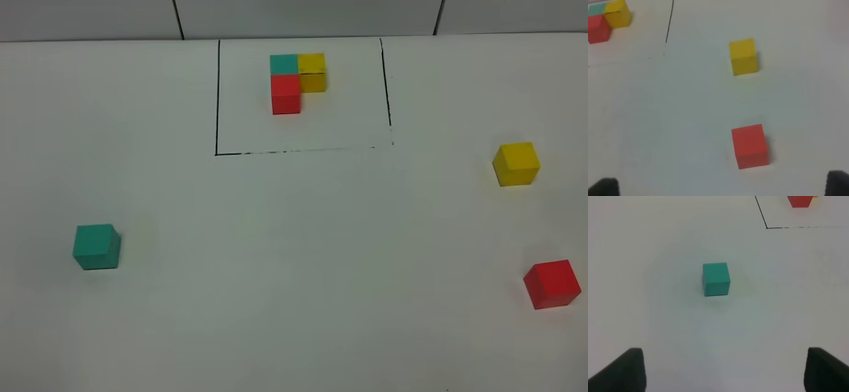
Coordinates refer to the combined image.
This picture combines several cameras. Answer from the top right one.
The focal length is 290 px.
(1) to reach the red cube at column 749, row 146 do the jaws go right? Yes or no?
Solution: Yes
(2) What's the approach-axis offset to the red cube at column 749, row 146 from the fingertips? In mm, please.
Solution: Roughly 221 mm ahead of the tips.
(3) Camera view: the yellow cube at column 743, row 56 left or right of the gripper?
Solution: My answer: right.
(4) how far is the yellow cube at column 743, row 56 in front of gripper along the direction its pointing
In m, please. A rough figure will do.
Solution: Approx. 0.35 m.
